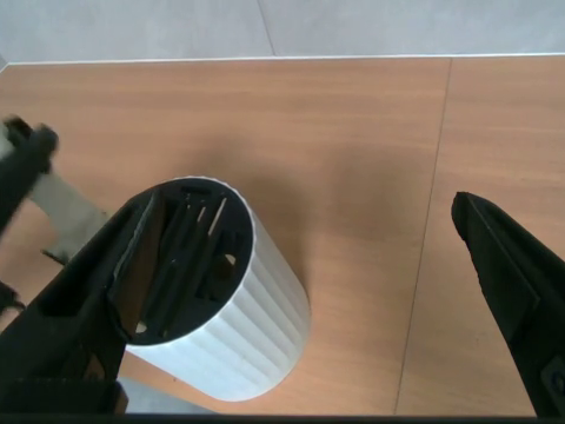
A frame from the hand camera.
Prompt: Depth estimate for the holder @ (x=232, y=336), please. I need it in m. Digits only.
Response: 0.290

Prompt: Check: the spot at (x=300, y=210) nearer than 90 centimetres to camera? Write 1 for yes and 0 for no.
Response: 1

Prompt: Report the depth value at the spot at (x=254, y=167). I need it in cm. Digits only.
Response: 60.4

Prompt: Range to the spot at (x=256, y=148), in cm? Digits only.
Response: 62.9

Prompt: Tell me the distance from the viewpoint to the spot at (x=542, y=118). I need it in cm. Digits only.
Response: 51.4

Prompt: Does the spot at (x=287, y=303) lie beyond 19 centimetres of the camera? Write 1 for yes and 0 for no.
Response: 1

